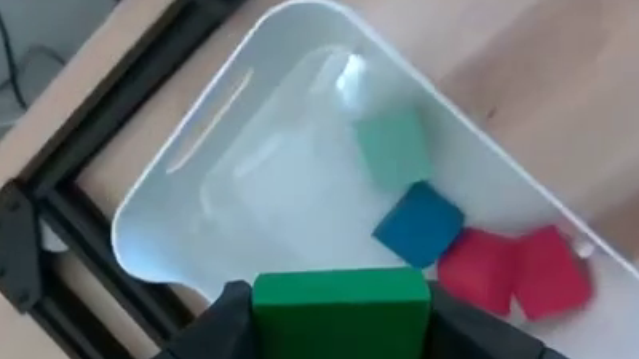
distance between the green block at <341, 350> and the spot at <130, 130> ... 22.8 centimetres
distance from the spot at <35, 244> to the white tray at <248, 166> ... 12.9 centimetres
the spot at <35, 244> observed depth ... 28.0 centimetres
farther from camera (the green block at <341, 350> vs the white tray at <248, 166>) ... the white tray
